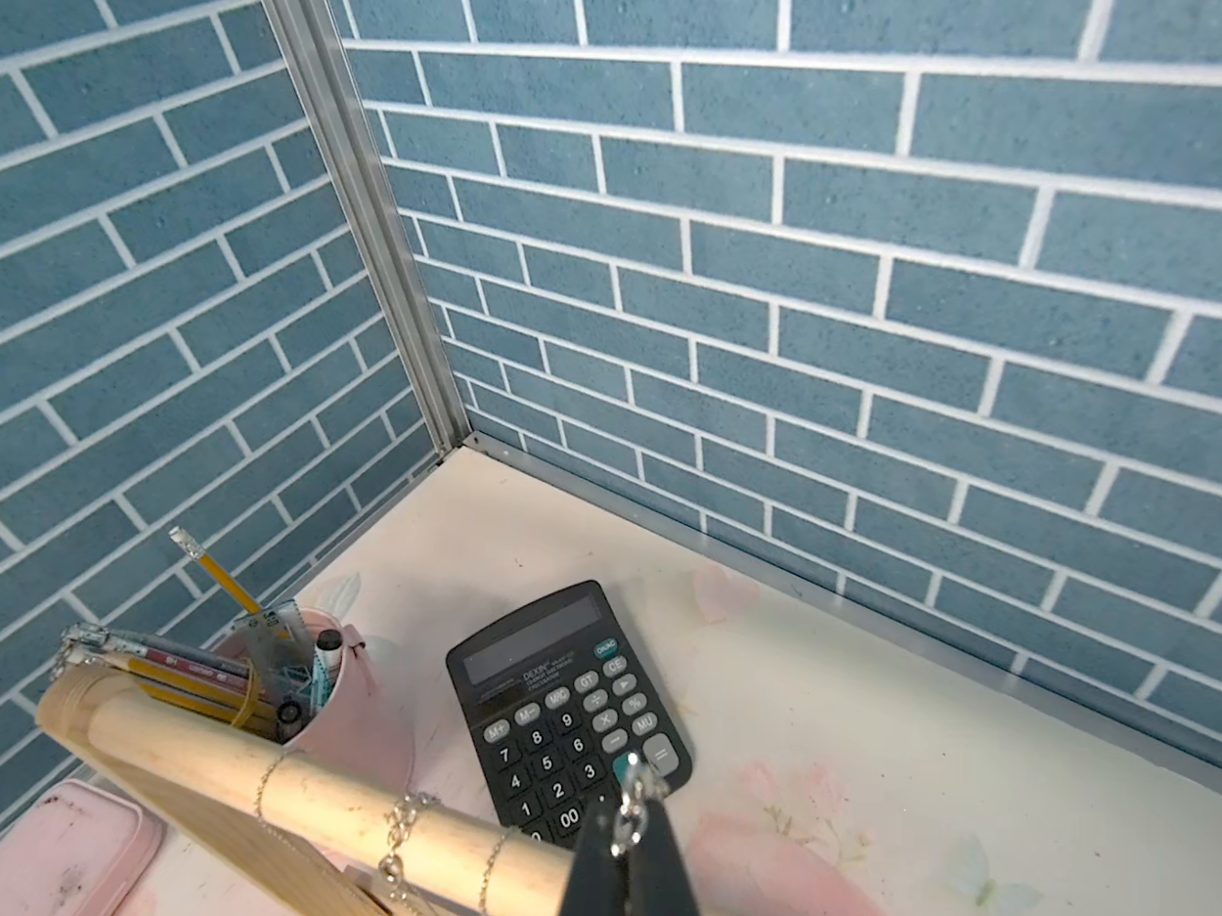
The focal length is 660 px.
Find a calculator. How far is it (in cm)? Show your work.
Position in the image: (558, 697)
Endpoints: (480, 761), (650, 674)
Span in the image = √((650 - 480)² + (761 - 674)²) = 191 px
Real span ≈ 12.1 cm
Distance = focal length · real span / span in the image = 660 · 12.1 / 191 = 41.8 cm
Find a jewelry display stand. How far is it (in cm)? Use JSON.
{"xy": [259, 804], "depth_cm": 18.3}
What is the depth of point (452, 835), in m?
0.168
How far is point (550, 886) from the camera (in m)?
0.156
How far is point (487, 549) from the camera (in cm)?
57.4
